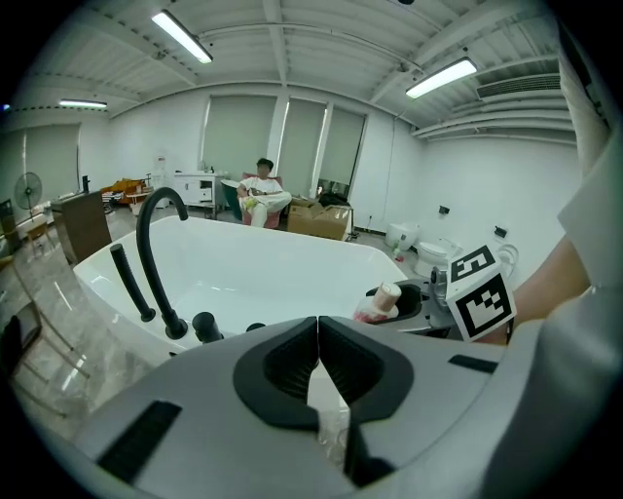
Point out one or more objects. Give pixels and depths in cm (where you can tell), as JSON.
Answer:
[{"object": "person", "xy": [260, 194]}, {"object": "bottle", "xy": [383, 304], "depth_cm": 16.6}]

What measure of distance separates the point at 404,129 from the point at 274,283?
3.95 m

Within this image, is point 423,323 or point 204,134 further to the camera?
point 204,134

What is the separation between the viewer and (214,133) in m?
2.26

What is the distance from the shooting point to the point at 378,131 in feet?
8.06

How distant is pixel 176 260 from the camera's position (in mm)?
747

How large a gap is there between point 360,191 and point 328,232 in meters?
1.78

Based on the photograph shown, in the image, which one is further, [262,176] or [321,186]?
[321,186]

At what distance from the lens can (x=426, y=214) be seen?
2.60m

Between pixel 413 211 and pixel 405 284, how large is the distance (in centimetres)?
367.8

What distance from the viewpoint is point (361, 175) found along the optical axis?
9.410 feet

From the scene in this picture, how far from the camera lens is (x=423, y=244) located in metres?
2.08

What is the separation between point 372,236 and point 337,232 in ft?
5.69

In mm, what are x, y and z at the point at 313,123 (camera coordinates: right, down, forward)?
(20, -2531, 2461)

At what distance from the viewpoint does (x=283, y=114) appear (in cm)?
227.3

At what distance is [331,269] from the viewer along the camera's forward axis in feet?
3.08

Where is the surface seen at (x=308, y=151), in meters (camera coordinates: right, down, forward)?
(-0.100, -1.983, 2.712)
